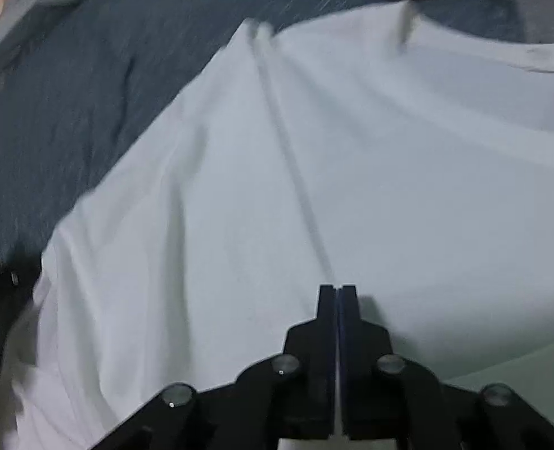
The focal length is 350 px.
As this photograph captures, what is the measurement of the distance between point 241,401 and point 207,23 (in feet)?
1.05

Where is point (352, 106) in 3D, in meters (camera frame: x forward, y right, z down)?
(0.168, 0.038, -0.061)

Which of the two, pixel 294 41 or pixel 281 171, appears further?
pixel 294 41

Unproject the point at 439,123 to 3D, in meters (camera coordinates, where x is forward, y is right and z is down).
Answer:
(0.145, 0.075, -0.048)

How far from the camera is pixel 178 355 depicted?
0.478 feet

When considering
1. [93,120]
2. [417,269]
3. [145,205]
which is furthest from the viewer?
[93,120]

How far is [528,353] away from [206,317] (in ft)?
0.43

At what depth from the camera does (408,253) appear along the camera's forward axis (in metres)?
0.13

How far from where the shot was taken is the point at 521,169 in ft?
0.39

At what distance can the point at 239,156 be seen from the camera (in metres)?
0.18

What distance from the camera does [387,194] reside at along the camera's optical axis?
0.460 feet

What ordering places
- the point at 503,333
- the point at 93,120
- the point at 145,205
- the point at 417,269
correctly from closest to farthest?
the point at 503,333 < the point at 417,269 < the point at 145,205 < the point at 93,120

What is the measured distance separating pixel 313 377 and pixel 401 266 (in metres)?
0.07

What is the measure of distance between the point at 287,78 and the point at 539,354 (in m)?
0.19

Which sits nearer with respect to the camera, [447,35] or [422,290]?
[422,290]

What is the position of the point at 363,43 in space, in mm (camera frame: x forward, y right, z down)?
(187, 50, -111)

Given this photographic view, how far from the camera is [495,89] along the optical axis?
0.14m

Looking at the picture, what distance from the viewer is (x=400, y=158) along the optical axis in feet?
0.48

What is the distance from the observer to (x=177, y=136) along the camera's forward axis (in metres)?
0.20

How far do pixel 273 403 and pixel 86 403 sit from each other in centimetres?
14.7

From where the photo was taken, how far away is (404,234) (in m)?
0.13

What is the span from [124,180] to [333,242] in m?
0.14
